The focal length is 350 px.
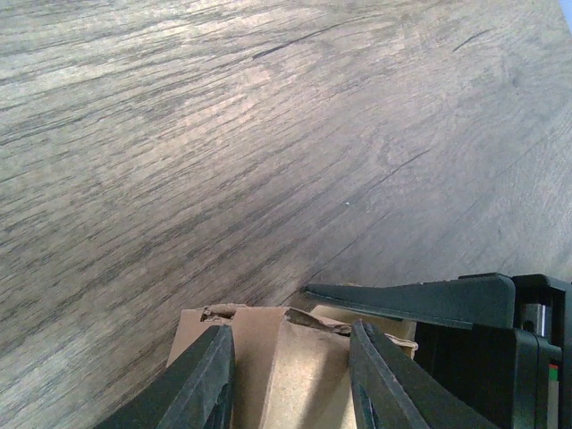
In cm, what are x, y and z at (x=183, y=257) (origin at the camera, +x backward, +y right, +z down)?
(-16.6, -5.0, 1.9)

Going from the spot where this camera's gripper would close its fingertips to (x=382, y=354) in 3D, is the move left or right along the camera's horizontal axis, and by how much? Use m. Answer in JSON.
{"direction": "right", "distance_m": 0.018}

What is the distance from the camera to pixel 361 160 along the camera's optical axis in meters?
0.228

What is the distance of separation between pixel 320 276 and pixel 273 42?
0.461 feet

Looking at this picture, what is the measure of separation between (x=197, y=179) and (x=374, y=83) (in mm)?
146

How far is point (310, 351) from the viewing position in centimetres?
9.9

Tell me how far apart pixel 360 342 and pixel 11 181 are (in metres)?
0.145

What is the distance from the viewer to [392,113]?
0.248 metres

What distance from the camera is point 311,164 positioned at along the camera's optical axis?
0.683 ft

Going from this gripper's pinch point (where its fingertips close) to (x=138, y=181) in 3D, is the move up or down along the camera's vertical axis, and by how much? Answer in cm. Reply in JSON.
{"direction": "up", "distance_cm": 5.1}

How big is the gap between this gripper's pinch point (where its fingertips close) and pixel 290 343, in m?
0.001

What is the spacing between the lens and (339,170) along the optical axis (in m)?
0.218

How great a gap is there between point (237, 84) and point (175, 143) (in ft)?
0.164

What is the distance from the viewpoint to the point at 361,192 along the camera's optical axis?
224 millimetres

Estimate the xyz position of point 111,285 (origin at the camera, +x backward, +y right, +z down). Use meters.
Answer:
(-0.150, -0.077, 0.029)

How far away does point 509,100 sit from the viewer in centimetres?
32.7

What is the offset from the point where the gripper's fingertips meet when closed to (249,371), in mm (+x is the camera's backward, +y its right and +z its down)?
(-4, -12, 9)

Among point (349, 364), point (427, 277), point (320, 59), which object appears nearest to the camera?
point (349, 364)

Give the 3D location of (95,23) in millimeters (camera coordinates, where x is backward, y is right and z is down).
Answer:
(-160, -90, -90)

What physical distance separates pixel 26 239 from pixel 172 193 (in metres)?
0.060

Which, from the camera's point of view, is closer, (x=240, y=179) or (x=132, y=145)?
(x=132, y=145)

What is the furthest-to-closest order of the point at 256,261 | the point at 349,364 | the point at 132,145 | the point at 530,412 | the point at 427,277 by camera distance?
the point at 427,277 > the point at 256,261 > the point at 132,145 > the point at 530,412 > the point at 349,364

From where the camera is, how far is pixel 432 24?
0.284m

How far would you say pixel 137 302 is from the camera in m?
0.154

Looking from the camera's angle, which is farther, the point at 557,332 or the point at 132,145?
the point at 132,145

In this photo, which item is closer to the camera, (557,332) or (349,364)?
(349,364)

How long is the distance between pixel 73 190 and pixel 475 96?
12.24 inches
